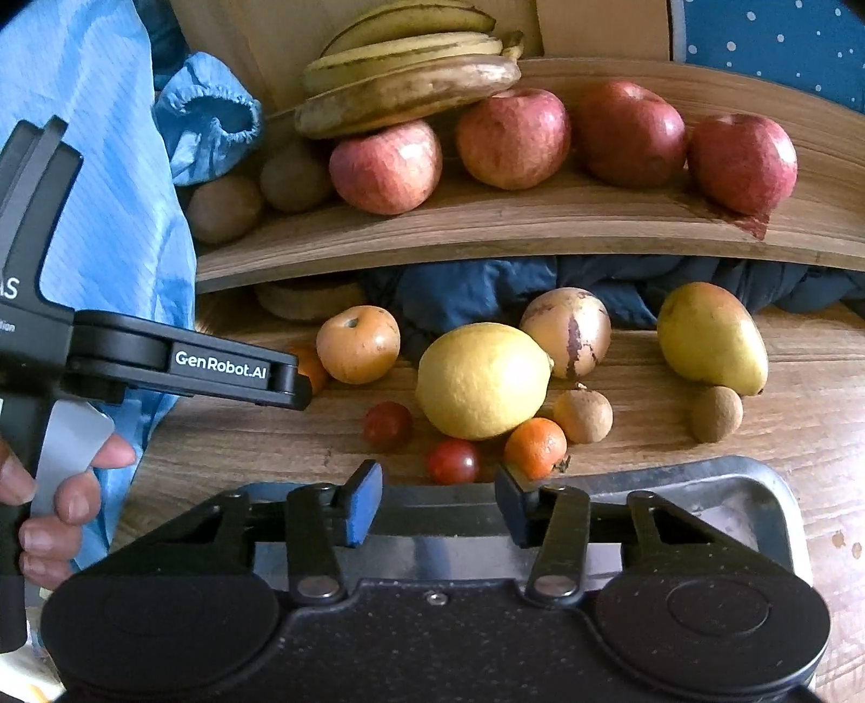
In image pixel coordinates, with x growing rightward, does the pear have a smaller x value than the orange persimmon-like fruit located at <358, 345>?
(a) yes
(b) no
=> (b)
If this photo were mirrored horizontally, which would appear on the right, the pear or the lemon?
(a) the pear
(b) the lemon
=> (b)
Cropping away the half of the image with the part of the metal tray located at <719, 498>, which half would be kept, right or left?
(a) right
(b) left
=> (b)
